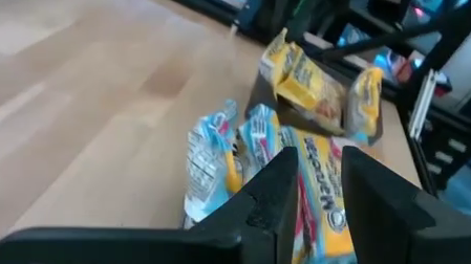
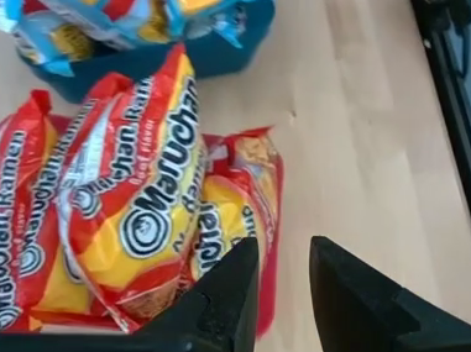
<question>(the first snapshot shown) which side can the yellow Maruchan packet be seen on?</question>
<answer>right</answer>
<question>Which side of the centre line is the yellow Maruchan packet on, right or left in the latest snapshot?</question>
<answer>left</answer>
